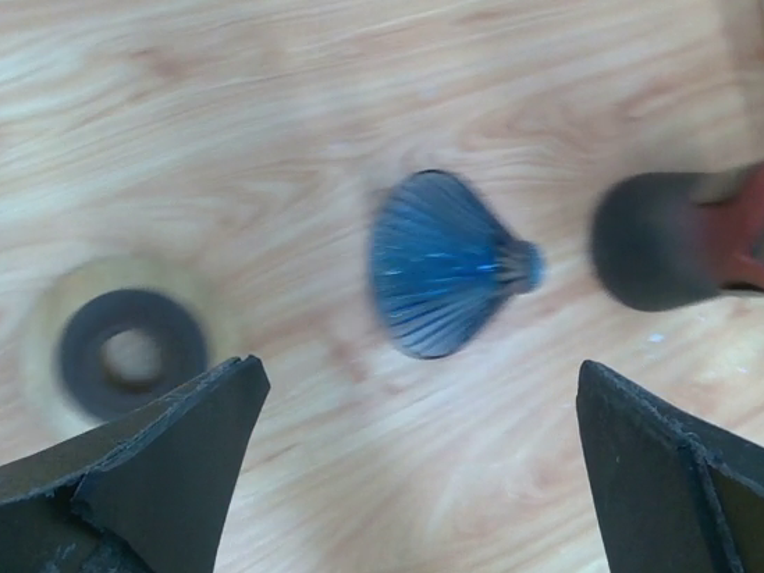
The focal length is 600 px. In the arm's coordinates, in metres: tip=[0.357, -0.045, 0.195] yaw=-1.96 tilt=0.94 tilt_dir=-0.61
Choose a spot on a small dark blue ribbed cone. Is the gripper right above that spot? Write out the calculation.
Small dark blue ribbed cone: at (450, 260)
Where the gripper would land: (316, 336)
Offset right in the image ≈ 0.064 m
Offset up in the image ≈ 0.041 m
Image right, in the arm's axes = (cos(yaw), sin(yaw)) = (cos(-1.96), sin(-1.96)) = (-0.379, -0.925)
Image up, in the arm's axes = (-sin(yaw), cos(yaw)) = (0.925, -0.379)
Move = offset right × image right + offset up × image up = 0.064 × (-0.379, -0.925) + 0.041 × (0.925, -0.379) = (0.014, -0.075) m
Target = tip + move = (0.357, -0.045) + (0.014, -0.075) = (0.371, -0.120) m
Distance to move = √(0.014² + (-0.075)²) = 0.076 m
Lined up (within 0.02 m)? 0.076 ≥ 0.02, so no
